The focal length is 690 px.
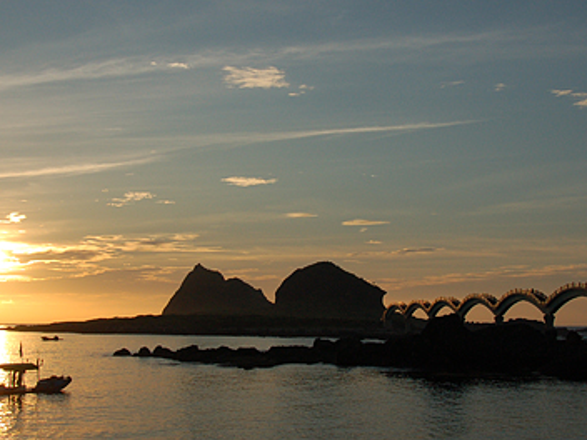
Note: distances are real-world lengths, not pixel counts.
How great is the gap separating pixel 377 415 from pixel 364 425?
5189mm

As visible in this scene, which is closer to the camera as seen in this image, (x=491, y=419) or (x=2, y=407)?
(x=491, y=419)

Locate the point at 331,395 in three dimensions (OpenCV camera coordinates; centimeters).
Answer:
(363, 1708, 6659)

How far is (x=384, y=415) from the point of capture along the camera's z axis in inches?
2083

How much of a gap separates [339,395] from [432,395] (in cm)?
897

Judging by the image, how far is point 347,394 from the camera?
67.8 meters

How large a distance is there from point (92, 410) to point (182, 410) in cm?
801

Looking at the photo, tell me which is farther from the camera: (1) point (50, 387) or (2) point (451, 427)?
(1) point (50, 387)

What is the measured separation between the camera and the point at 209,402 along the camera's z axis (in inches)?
2426

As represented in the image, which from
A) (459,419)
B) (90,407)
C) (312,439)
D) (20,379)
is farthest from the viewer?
(20,379)

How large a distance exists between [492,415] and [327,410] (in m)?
12.8

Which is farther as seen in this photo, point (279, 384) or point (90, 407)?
point (279, 384)

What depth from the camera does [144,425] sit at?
48815 millimetres

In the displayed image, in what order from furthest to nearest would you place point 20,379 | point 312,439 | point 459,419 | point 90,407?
1. point 20,379
2. point 90,407
3. point 459,419
4. point 312,439

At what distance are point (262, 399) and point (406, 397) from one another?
13570mm

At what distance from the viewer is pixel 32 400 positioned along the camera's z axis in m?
69.7

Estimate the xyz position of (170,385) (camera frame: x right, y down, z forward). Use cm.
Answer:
(-1379, 1876, 7743)

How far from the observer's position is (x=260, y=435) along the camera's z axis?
44.1 m

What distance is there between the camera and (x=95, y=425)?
49.2 m

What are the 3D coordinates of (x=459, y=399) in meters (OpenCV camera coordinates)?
(15.41, 16.72, 64.02)

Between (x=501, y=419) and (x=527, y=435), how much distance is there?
23.6 ft

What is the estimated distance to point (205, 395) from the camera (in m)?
66.9

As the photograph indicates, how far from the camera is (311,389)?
2867 inches
